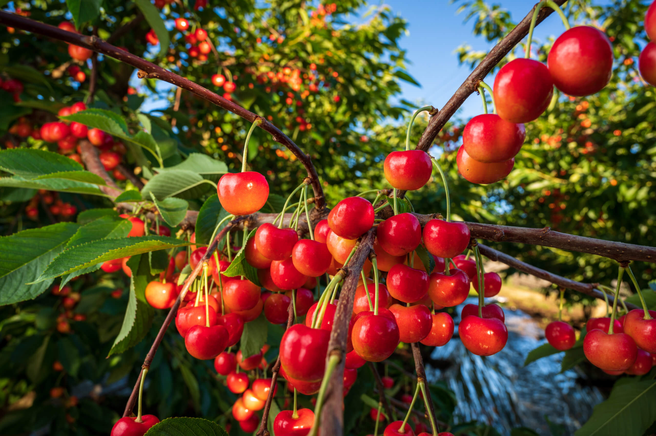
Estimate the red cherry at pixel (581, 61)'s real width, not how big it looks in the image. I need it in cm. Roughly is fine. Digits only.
2

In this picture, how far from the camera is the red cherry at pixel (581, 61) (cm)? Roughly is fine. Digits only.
13

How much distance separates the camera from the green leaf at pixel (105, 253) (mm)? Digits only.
203

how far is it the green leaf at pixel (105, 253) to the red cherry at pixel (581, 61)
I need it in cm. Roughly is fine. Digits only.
22

